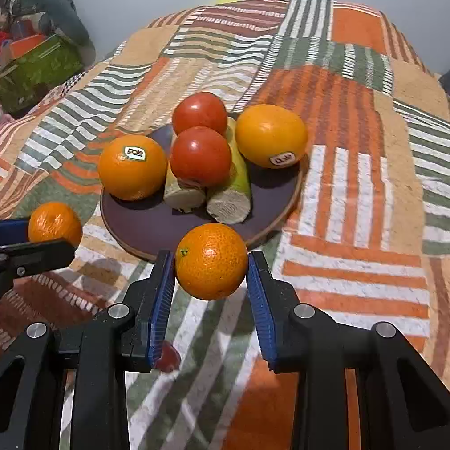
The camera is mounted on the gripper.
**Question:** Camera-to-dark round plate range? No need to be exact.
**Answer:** 24 cm

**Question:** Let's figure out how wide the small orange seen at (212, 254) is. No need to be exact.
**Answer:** 3 cm

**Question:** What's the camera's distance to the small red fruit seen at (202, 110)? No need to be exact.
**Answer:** 22 cm

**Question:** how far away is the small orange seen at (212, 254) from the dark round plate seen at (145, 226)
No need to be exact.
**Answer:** 14 cm

